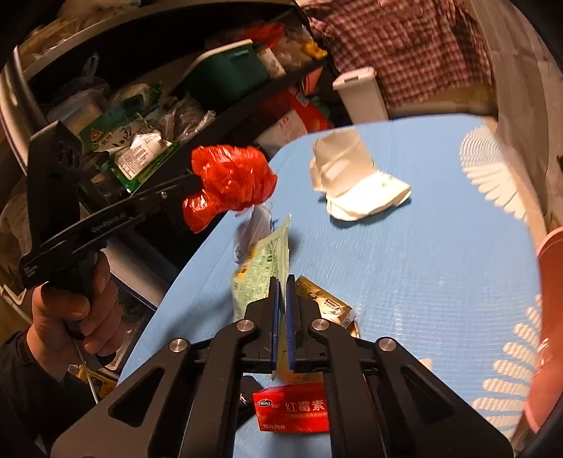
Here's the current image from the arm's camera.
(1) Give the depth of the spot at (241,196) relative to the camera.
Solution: 7.3 in.
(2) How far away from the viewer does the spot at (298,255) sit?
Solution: 9.7 in.
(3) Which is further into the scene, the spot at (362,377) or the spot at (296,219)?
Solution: The spot at (296,219).
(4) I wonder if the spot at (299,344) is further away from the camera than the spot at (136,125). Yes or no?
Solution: No.
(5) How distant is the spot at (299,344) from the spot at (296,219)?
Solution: 9.0 in.
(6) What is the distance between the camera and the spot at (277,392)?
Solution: 4.6 in.
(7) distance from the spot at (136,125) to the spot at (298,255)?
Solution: 16.5 in.
